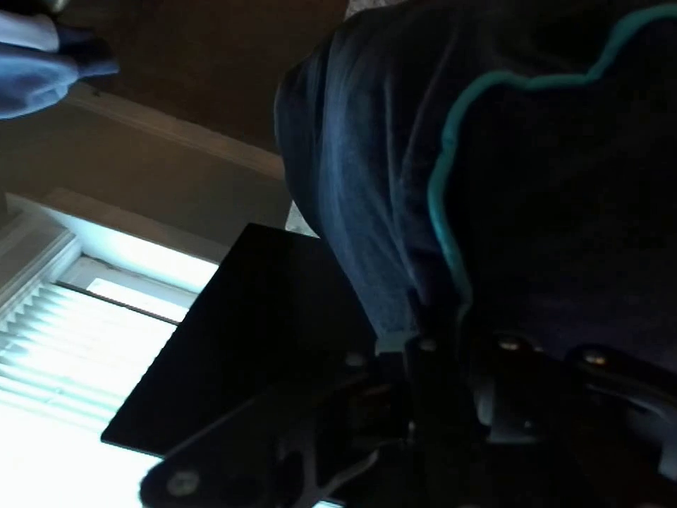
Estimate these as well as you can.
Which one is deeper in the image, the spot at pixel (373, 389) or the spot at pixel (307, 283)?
The spot at pixel (307, 283).
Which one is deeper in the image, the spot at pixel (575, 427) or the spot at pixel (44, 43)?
The spot at pixel (44, 43).
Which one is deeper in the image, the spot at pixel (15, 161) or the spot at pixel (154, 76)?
The spot at pixel (154, 76).
